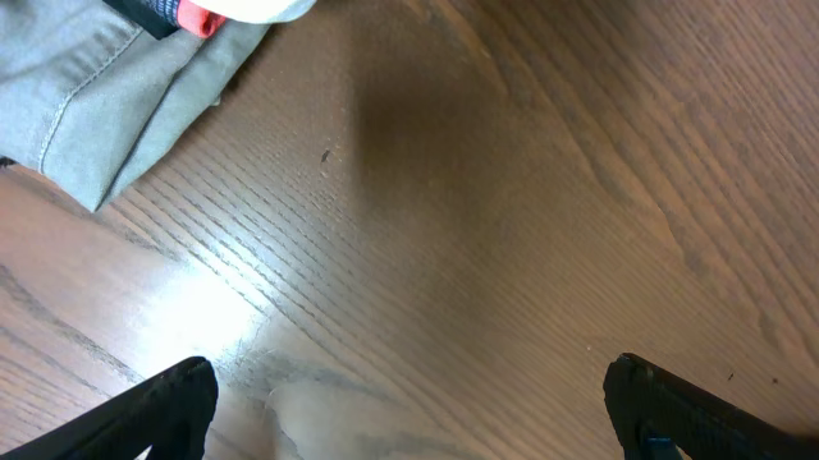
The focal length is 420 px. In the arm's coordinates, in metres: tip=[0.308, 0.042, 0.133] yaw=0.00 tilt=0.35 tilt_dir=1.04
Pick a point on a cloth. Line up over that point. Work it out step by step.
Cloth: pixel (106, 88)
Going straight down, the gripper lands at: (365, 249)
Gap right in the image ≈ -0.104 m
Gap up in the image ≈ 0.076 m
Image right, in the arm's axes = (cos(yaw), sin(yaw)) = (cos(0.00), sin(0.00)) = (1.000, 0.000)
Image up, in the arm's axes = (-sin(yaw), cos(yaw)) = (0.000, 1.000)
Move = gap right · image right + gap up · image up = -0.104 · (1.000, 0.000) + 0.076 · (0.000, 1.000) = (-0.104, 0.076) m
Target = tip + move = (0.308, 0.042) + (-0.104, 0.076) = (0.204, 0.118) m
Length of the move = √((-0.104)² + 0.076²) = 0.129 m
Lined up to begin with (within 0.02 m)? 0.129 ≥ 0.02, so no
